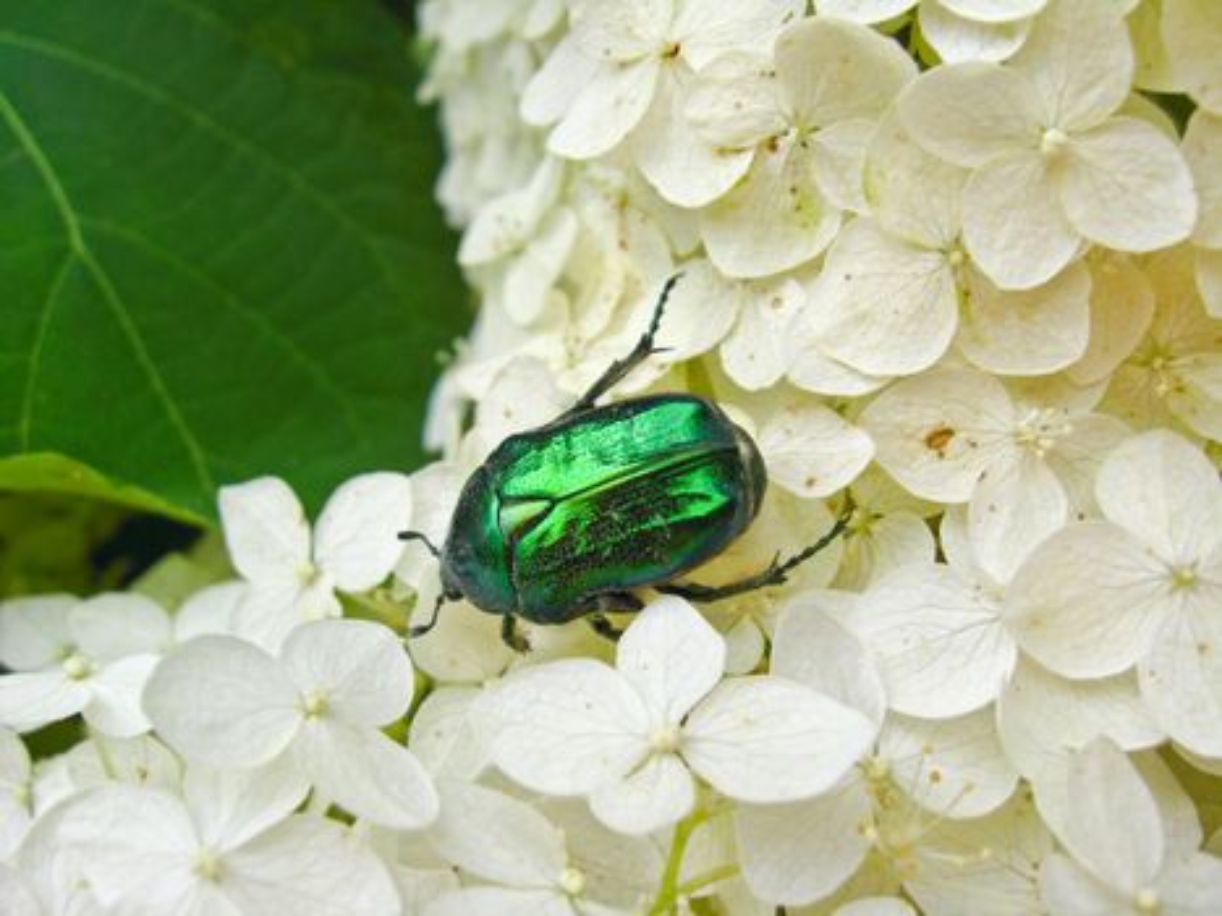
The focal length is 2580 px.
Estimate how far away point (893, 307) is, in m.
0.136
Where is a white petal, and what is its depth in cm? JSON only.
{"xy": [773, 739], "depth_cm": 12.7}
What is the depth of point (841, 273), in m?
0.138
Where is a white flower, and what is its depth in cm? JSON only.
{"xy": [665, 728], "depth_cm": 12.7}
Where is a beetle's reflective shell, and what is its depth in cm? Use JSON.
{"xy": [600, 506], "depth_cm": 14.1}
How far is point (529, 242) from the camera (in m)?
0.161
